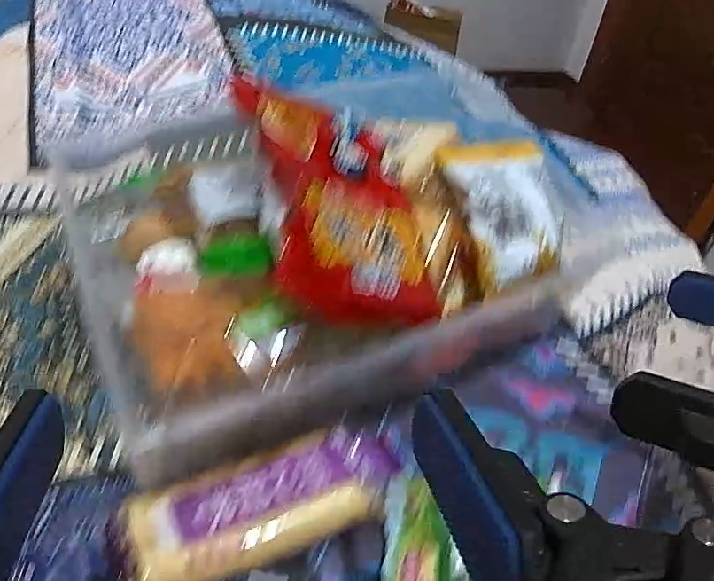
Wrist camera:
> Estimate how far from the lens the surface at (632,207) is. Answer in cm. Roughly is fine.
44 centimetres
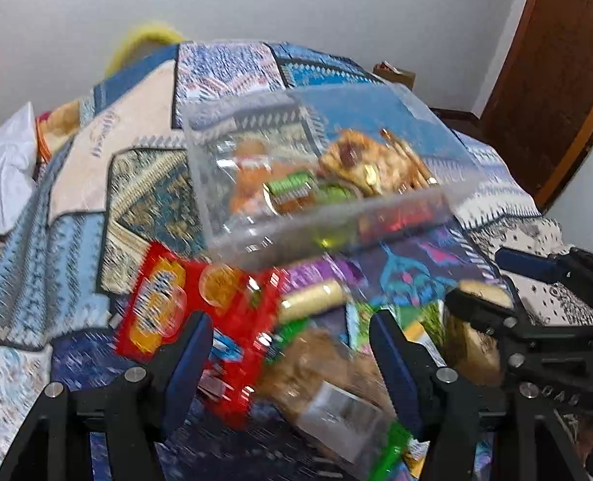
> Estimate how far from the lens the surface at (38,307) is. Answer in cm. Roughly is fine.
21 centimetres
